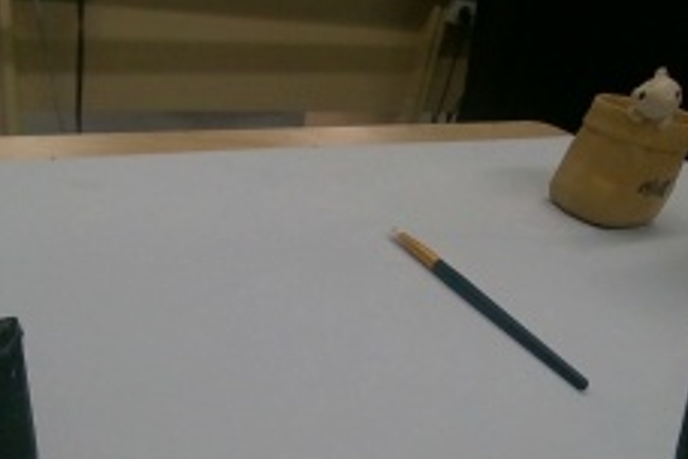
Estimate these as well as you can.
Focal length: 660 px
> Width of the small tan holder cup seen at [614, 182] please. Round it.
7 centimetres
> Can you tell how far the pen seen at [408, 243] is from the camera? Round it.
38 centimetres
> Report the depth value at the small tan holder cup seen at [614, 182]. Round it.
44 centimetres
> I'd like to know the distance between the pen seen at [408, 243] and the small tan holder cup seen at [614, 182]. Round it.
17 centimetres
